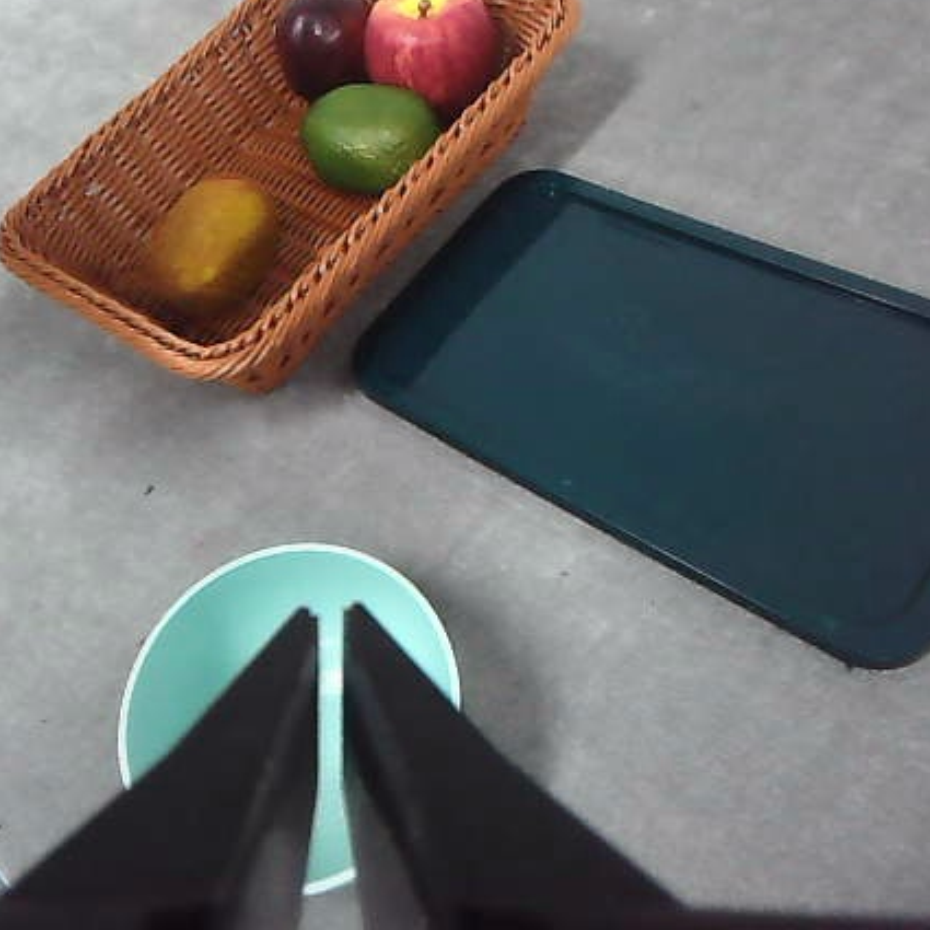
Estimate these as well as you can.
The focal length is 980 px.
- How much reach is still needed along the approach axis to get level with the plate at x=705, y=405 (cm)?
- 28.6 cm.
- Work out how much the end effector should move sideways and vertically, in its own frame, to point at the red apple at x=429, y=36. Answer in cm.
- Right: 5.2 cm, up: 6.4 cm.
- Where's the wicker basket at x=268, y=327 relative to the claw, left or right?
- Left.
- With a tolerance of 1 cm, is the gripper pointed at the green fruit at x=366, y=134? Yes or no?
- No.
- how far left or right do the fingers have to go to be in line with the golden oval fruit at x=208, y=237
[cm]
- Left: 5.8 cm.
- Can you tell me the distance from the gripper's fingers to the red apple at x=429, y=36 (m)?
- 0.432 m.
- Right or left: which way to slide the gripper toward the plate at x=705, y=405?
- Right.
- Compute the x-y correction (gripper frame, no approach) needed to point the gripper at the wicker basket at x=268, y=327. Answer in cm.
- Left: 2.6 cm, down: 5.3 cm.
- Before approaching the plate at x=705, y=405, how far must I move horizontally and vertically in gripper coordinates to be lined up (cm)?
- Right: 16.1 cm, down: 8.1 cm.
